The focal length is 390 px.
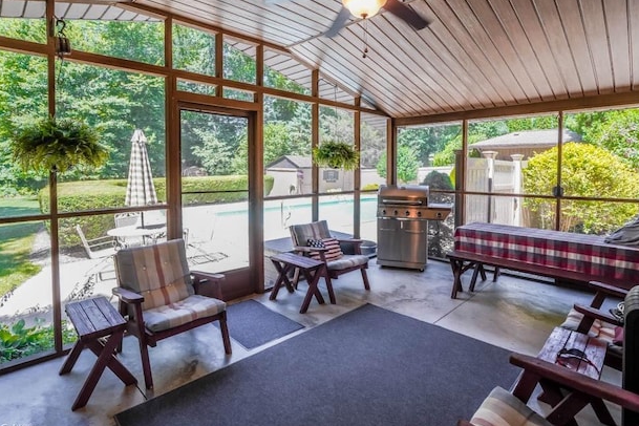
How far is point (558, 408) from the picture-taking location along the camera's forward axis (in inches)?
72.1

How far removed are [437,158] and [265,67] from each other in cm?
310

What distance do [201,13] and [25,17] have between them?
144 centimetres

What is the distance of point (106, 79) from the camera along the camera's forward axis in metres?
3.47

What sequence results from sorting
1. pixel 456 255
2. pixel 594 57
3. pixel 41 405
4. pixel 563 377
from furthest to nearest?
1. pixel 456 255
2. pixel 594 57
3. pixel 41 405
4. pixel 563 377

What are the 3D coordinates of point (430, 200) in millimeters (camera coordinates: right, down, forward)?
(1807, -194, 6306)

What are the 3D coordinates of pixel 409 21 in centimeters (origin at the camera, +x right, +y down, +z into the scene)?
(66, -141, 287)

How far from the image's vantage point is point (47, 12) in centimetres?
305

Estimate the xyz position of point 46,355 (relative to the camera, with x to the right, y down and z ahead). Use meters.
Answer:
(-2.23, 1.16, 3.12)

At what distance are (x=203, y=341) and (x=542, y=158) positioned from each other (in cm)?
485

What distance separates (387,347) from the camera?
3.31 m

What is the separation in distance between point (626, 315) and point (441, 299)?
2.90 meters

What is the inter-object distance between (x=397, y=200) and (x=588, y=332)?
3275 mm

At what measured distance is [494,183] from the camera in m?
5.69

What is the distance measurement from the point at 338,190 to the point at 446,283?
1999 millimetres

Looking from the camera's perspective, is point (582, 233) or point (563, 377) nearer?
point (563, 377)

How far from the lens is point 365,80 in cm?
520

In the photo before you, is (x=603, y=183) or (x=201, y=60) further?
(x=603, y=183)

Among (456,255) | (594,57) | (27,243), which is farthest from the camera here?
(456,255)

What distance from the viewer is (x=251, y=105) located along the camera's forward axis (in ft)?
14.6

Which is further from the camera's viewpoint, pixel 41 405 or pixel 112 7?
pixel 112 7

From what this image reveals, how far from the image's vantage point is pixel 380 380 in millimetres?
2808

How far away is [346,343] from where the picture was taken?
3.39 m
